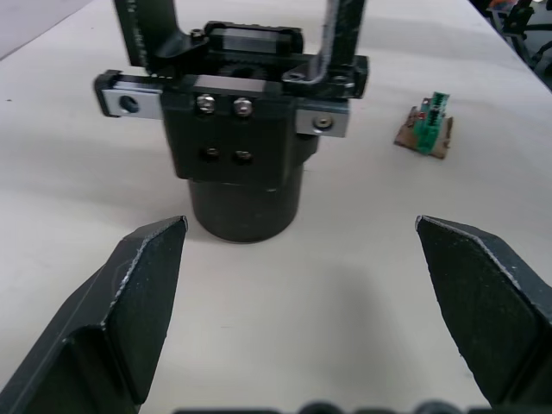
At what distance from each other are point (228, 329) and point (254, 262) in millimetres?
29

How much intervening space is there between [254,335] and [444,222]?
6.8cm

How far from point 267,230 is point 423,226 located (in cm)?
6.0

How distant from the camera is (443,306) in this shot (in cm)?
8.6

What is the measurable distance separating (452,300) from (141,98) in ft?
0.336

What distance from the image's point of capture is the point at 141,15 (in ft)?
0.298

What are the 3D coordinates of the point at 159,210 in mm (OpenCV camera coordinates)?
(-50, 2, 147)

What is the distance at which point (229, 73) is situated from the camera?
111mm

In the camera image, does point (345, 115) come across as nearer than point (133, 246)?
No

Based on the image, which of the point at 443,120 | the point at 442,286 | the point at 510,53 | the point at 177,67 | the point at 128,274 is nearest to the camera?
the point at 128,274

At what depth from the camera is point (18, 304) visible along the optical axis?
0.379ft

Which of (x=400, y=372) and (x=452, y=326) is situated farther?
(x=400, y=372)

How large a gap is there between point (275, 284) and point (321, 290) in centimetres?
1.7

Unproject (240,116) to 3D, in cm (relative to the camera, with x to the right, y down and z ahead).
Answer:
(-0.9, -2.4, 9.2)

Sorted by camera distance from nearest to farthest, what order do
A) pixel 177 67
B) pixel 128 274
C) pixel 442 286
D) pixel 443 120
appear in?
pixel 128 274 → pixel 442 286 → pixel 177 67 → pixel 443 120

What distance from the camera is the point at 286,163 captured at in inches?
3.99

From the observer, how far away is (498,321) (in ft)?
0.214

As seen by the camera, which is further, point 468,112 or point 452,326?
point 468,112

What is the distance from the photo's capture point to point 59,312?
6.0 centimetres

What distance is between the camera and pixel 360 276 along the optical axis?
0.420 ft

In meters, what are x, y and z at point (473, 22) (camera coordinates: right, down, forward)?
(0.204, -0.185, 0.341)

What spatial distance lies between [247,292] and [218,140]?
0.057 meters

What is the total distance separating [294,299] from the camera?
121mm
